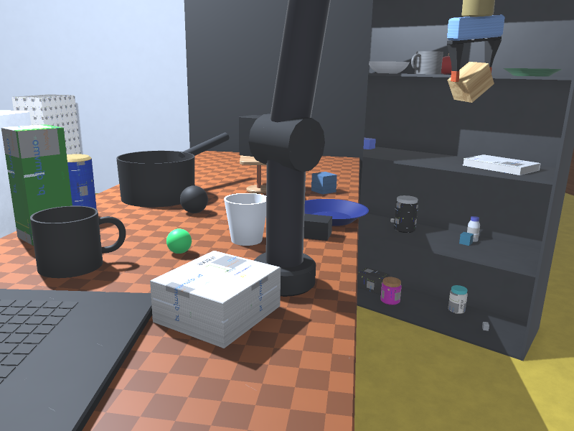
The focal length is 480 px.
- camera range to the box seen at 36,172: 76.8 cm
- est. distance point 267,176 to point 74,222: 27.8 cm
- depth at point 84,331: 51.5 cm
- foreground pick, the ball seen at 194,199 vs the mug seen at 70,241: the mug
